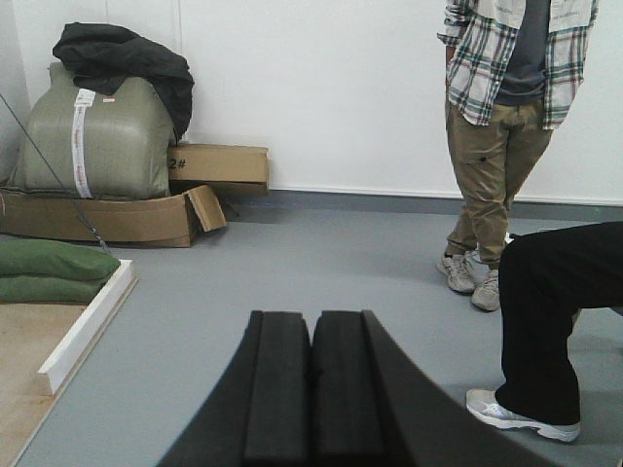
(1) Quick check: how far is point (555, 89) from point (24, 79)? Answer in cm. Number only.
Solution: 248
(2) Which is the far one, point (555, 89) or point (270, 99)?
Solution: point (270, 99)
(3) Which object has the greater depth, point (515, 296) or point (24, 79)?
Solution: point (24, 79)
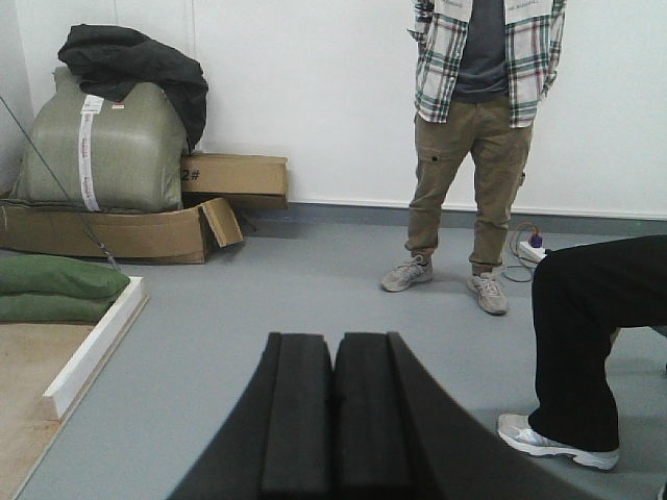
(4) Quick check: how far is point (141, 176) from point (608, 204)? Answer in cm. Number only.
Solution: 230
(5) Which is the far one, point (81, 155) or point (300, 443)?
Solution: point (81, 155)
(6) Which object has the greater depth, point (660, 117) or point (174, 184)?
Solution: point (660, 117)
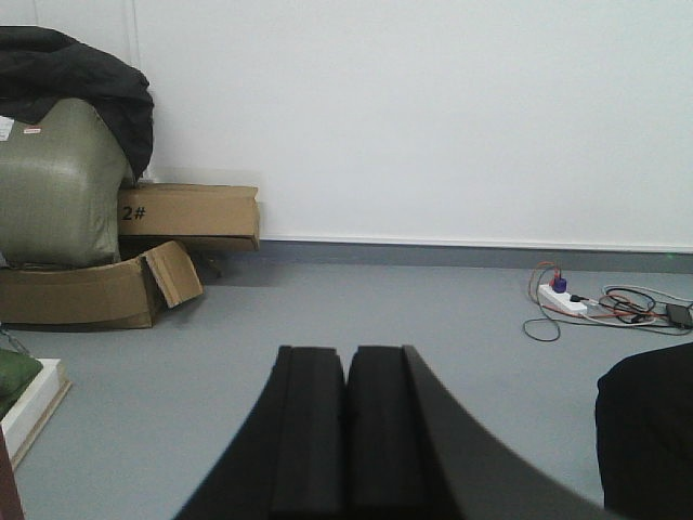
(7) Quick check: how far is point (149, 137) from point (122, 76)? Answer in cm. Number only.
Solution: 23
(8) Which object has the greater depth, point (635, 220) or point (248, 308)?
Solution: point (635, 220)
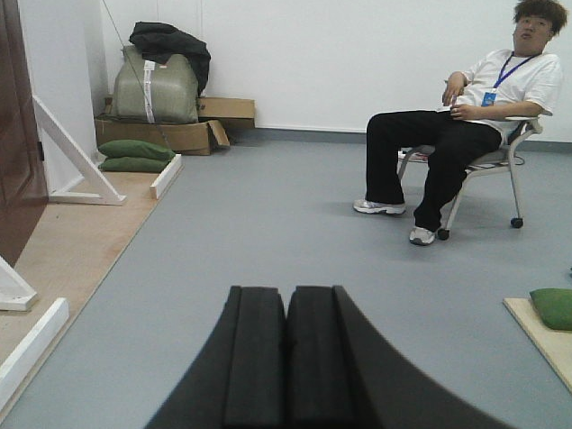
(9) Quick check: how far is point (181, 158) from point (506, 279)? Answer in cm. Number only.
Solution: 232
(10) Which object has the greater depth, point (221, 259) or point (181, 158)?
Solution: point (181, 158)
